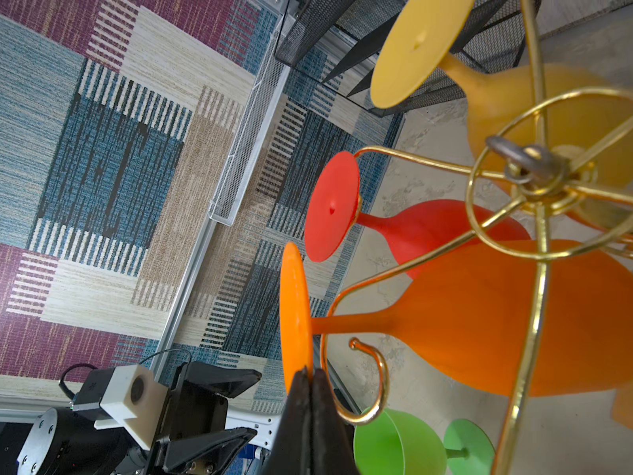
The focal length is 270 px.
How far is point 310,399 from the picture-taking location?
0.079m

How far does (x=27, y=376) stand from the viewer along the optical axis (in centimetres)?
58.9

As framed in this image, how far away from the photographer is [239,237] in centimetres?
71.4

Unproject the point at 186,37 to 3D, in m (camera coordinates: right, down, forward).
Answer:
(-0.290, -0.418, 0.583)

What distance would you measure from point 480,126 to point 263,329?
0.744 m

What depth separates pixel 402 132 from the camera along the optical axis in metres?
0.733

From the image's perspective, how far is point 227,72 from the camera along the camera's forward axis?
0.627 meters

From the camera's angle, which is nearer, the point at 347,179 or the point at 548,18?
the point at 347,179

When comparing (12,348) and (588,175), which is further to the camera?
(12,348)

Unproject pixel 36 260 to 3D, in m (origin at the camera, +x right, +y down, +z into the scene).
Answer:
(-0.601, 0.045, 0.555)

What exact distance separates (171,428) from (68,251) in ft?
1.783

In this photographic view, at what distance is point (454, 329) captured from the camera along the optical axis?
0.127m

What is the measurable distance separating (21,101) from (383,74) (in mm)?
715

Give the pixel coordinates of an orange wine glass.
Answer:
(509,317)

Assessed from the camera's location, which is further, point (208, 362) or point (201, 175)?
point (208, 362)

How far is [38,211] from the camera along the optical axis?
0.541 meters

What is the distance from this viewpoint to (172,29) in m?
0.571

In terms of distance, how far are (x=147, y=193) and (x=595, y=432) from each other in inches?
31.82
